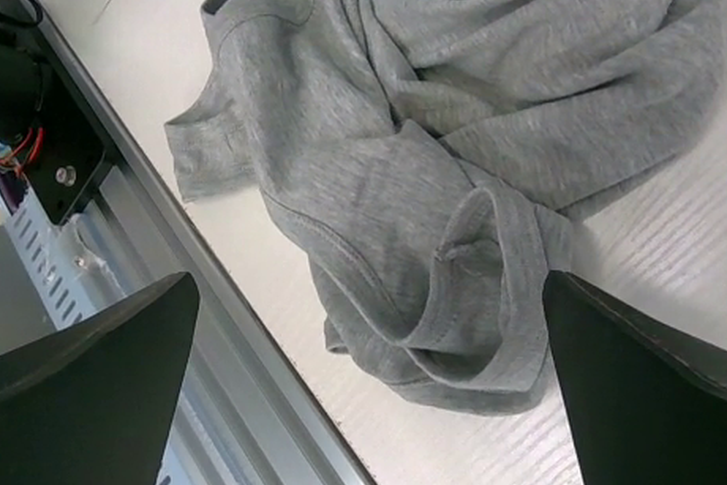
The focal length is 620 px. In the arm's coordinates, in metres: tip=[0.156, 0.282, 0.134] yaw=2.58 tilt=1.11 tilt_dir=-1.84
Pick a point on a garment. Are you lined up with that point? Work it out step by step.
Garment: pixel (463, 48)
Where the gripper would land if lowered vertically: (487, 297)
Error right in the image ≈ -0.004 m
Error up in the image ≈ 0.093 m
Image right, in the arm's axes = (cos(yaw), sin(yaw)) = (cos(2.58), sin(2.58)) = (-0.846, 0.533)
Image up, in the arm's axes = (-sin(yaw), cos(yaw)) = (-0.533, -0.846)
Move = error right * image right + error up * image up = -0.004 * (-0.846, 0.533) + 0.093 * (-0.533, -0.846) = (-0.046, -0.081) m
New position = tip + move = (0.156, 0.282) + (-0.046, -0.081) = (0.110, 0.201) m
Distance to move = sqrt((-0.046)^2 + (-0.081)^2) = 0.093 m
Lined up (within 0.02 m)? 0.093 >= 0.02, so no
